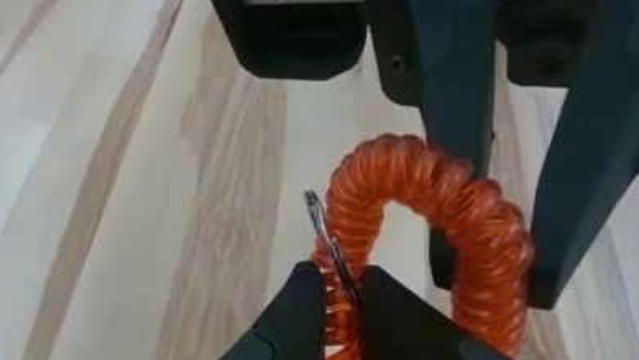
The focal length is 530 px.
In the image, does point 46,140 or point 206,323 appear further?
point 46,140

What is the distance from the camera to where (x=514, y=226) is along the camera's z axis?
8.8 cm

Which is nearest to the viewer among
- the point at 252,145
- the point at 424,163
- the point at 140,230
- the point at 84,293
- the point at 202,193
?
the point at 424,163

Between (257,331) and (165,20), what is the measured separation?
328 millimetres

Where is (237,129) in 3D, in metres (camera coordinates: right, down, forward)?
(-0.050, -0.031, 0.323)

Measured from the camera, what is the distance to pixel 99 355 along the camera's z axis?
23.0 cm

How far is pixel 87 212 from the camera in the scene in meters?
0.266

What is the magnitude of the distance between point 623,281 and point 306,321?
323 millimetres

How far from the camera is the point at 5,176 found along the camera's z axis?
0.869ft

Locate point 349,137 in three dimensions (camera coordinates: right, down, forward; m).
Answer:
(0.018, -0.027, 0.343)

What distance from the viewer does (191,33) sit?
35.9 centimetres

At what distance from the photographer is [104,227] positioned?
0.264m

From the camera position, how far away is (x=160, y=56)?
340 millimetres

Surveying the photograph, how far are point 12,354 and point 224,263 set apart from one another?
10.3 centimetres

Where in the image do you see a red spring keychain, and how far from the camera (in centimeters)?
(488,258), 8.9 centimeters

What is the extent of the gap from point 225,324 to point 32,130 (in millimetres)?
152

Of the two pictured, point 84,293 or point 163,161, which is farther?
point 163,161

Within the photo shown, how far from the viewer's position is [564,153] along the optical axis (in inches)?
3.75
